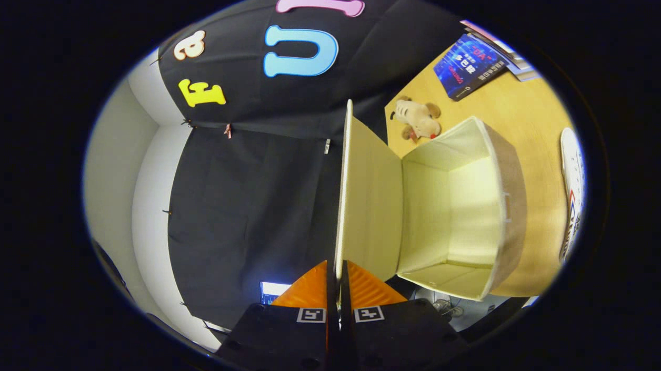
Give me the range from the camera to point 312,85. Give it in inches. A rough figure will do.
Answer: approximately 28 in
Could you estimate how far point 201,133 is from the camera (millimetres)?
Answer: approximately 998 mm
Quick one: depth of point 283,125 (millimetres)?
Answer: approximately 1038 mm
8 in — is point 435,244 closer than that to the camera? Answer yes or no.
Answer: no
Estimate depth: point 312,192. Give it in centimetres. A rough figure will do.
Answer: approximately 102 cm
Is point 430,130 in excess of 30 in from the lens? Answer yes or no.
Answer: no
